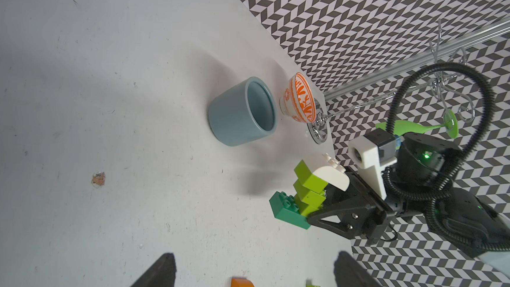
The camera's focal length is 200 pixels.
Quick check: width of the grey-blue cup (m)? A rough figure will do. 0.10m
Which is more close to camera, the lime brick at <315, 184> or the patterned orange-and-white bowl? The lime brick
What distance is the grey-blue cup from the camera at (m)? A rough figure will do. 0.24m
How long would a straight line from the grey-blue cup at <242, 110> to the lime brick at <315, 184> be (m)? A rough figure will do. 0.13m
